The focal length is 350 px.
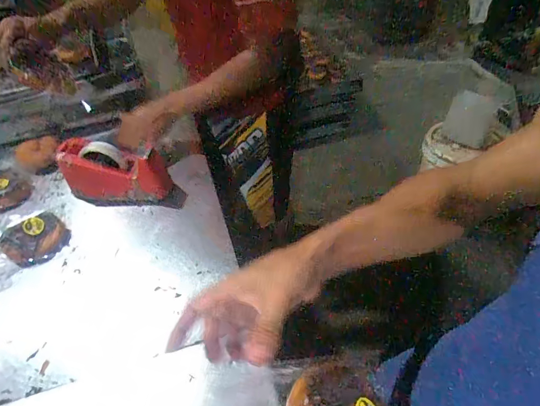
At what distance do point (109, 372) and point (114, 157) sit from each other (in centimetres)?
37.4

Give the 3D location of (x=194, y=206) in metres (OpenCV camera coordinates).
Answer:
(-0.151, 0.007, 0.710)

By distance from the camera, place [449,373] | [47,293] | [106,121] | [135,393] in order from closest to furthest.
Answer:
[449,373] → [135,393] → [47,293] → [106,121]

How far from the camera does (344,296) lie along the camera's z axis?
368mm

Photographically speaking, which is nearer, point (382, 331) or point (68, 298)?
point (382, 331)

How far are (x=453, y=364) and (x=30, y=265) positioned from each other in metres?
0.648

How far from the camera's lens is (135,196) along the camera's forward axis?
712 mm

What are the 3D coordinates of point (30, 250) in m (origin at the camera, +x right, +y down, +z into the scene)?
(-0.417, 0.082, 0.617)

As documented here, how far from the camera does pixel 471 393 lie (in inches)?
12.41

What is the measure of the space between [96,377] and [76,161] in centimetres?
38.2

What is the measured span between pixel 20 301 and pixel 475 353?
2.113 ft

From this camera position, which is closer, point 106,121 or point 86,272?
point 86,272

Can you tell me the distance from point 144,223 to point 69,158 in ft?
0.601

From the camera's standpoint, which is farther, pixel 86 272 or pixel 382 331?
pixel 86 272

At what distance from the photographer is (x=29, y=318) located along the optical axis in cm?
56.1

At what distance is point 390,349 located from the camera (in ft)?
1.142

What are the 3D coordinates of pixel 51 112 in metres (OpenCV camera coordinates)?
(-0.472, -0.195, 0.768)

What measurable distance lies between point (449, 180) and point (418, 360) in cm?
17.9

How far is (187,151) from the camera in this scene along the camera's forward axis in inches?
27.45

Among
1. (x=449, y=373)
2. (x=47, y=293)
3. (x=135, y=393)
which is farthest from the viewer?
(x=47, y=293)

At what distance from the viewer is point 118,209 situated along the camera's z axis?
69.8 centimetres

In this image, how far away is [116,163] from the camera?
0.680 m

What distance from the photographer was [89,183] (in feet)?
2.257
